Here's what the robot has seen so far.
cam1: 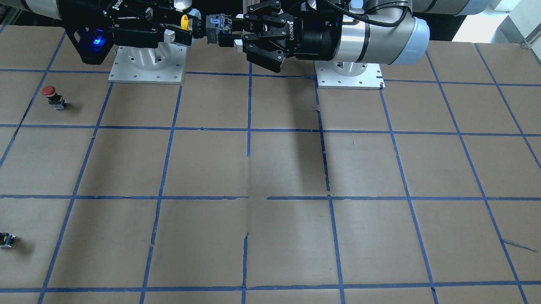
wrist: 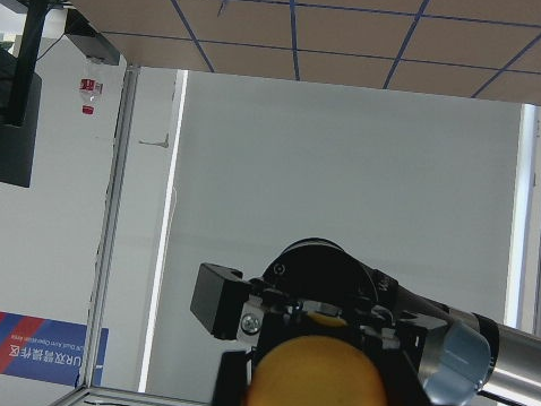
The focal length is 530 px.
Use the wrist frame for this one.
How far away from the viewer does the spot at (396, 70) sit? Approximately 1.28 metres.
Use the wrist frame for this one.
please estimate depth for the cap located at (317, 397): Approximately 0.14 metres.
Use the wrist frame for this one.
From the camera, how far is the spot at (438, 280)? Approximately 2.46 metres.
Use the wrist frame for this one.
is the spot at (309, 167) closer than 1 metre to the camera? Nope.
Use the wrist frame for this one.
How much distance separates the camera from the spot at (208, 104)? Approximately 2.60 metres.
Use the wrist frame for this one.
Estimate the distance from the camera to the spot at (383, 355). Approximately 0.16 metres.
